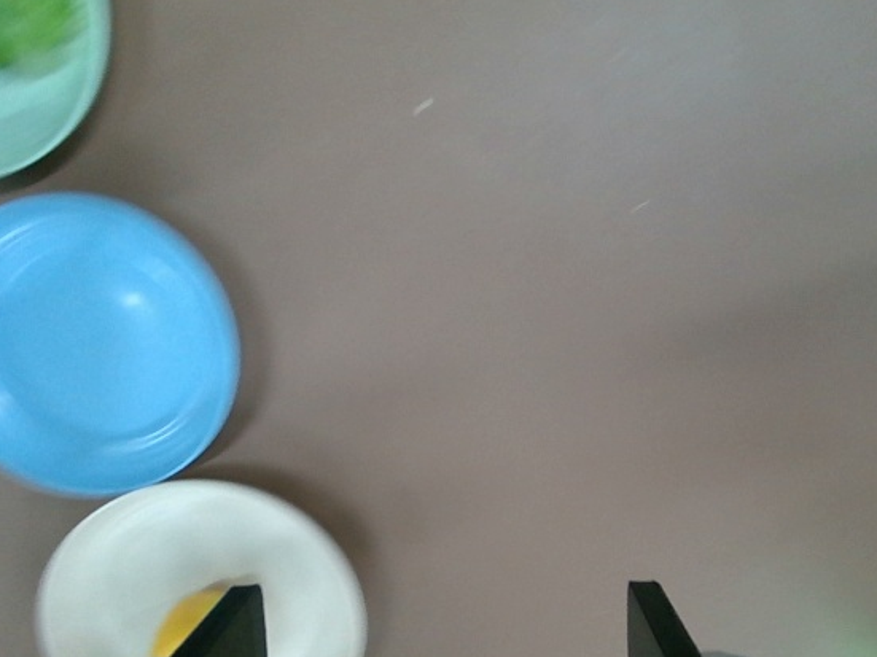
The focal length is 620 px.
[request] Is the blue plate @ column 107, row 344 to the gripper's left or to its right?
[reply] left
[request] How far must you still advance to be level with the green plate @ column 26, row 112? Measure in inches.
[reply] 9.4
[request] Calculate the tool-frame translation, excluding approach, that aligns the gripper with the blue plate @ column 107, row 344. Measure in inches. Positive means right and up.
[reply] -9.6, 1.9
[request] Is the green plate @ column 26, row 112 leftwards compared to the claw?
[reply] Yes.
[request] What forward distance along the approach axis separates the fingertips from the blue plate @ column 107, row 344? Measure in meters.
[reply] 0.257
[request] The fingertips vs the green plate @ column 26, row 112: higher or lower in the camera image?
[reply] Lower.
